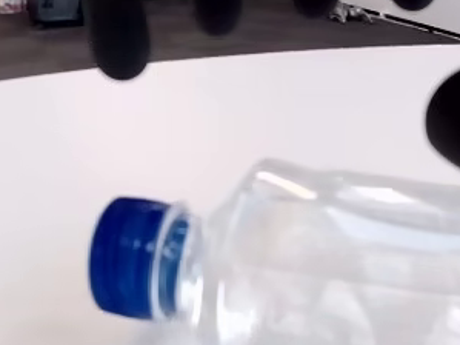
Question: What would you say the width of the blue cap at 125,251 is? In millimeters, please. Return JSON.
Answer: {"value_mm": 21}

